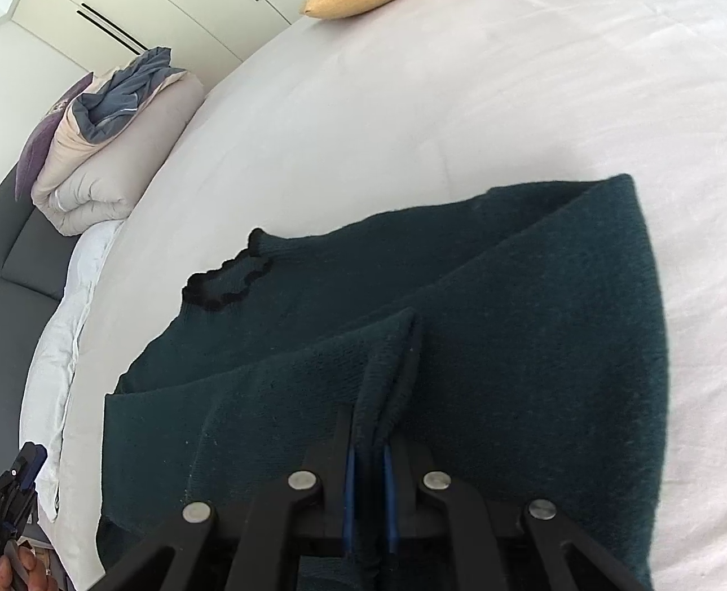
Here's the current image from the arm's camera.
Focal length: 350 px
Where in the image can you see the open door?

I don't see an open door.

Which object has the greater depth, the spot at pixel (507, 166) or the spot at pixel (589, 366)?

The spot at pixel (507, 166).

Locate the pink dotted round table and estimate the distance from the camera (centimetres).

This photo doesn't show any pink dotted round table.

